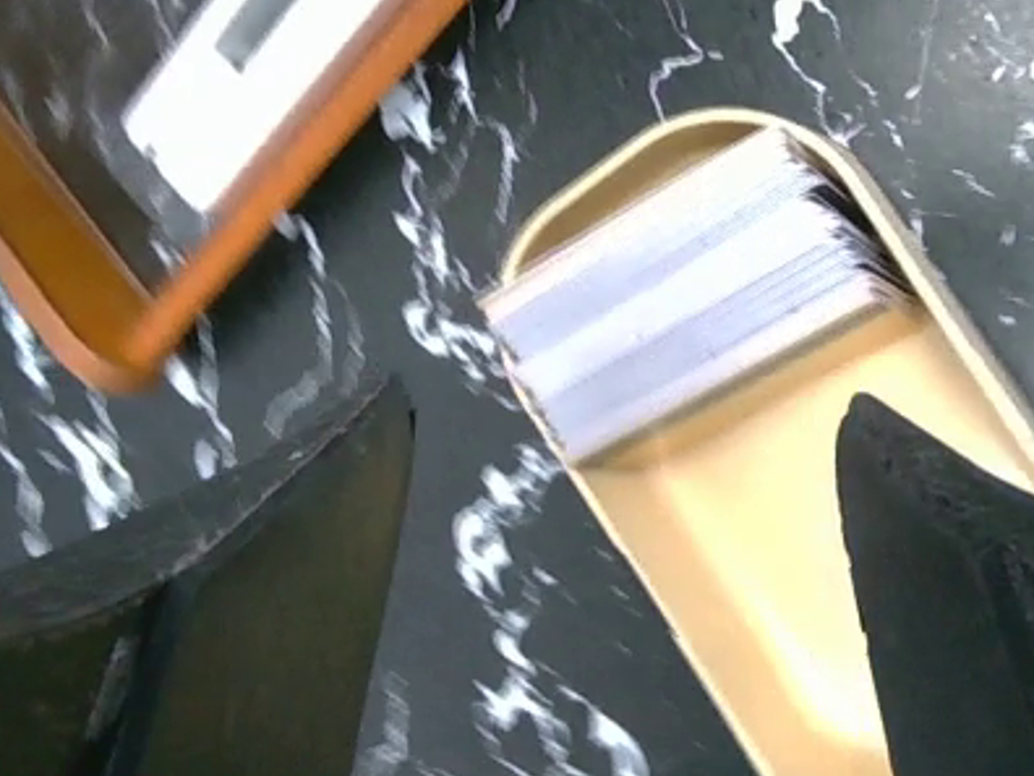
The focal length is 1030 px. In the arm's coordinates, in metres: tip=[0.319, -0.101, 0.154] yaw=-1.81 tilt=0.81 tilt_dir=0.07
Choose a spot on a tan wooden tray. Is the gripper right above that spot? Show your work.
Tan wooden tray: pixel (716, 508)
Where the gripper would land: (741, 326)
Gap right in the picture ~ -0.019 m
Gap up in the picture ~ -0.062 m
Picture right, in the arm's axes = (cos(yaw), sin(yaw)) = (cos(-1.81), sin(-1.81)) = (-0.237, -0.972)
Picture up, in the arm's axes = (-sin(yaw), cos(yaw)) = (0.972, -0.237)
Move = gap right * picture right + gap up * picture up = -0.019 * (-0.237, -0.972) + (-0.062) * (0.972, -0.237) = (-0.056, 0.033) m
Target = tip + move = (0.319, -0.101) + (-0.056, 0.033) = (0.263, -0.068) m
Distance to move = sqrt((-0.056)**2 + 0.033**2) = 0.065 m
Lined up (within 0.02 m)? 0.065 >= 0.02, so no
